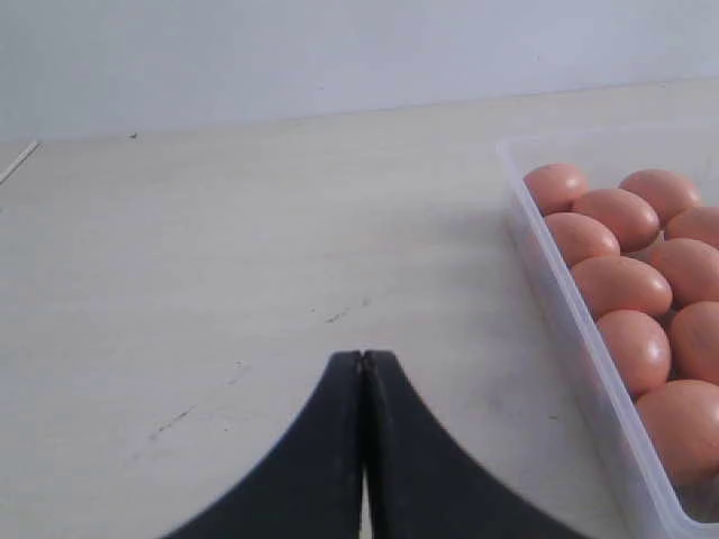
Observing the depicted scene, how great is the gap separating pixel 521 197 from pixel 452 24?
0.854 feet

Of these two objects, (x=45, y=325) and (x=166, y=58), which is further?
(x=166, y=58)

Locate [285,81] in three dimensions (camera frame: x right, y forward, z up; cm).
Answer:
(-7.0, 54.4, 16.0)

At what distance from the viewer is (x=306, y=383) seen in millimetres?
288

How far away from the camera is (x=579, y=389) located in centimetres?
26.5

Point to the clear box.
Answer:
(556,293)

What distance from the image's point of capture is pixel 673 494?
0.181m

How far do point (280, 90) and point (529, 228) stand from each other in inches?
12.49

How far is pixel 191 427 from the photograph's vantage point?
10.73 inches

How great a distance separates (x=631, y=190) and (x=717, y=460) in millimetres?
191

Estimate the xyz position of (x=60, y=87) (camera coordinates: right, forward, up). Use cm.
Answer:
(-28.7, 53.9, 15.2)

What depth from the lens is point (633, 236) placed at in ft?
1.086

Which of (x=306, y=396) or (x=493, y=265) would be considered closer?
(x=306, y=396)

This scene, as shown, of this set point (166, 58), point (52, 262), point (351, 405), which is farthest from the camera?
point (166, 58)

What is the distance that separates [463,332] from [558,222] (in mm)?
86

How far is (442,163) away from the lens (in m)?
0.465

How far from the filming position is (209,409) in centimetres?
28.0

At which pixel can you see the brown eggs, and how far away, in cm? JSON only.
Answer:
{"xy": [621, 286], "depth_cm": 28.2}

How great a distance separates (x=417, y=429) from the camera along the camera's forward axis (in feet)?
0.274
